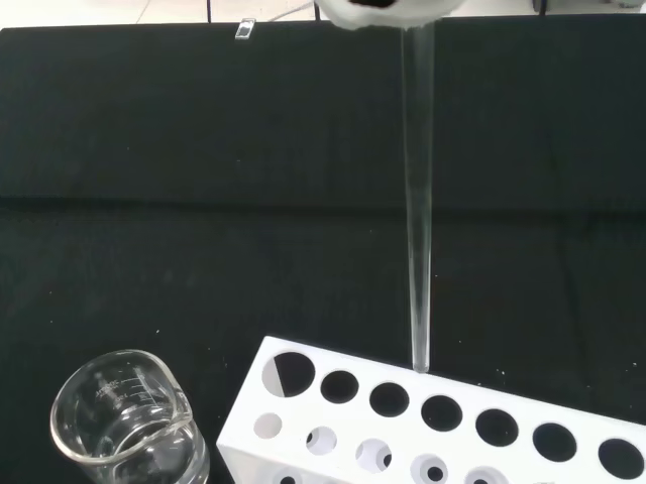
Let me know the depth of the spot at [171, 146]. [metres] 0.650 metres
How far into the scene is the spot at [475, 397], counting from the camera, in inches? 13.3 inches
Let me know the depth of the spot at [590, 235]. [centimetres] 52.4 centimetres
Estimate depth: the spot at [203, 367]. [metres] 0.468 metres
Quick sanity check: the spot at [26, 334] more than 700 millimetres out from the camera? No
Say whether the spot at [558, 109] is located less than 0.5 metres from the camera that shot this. No
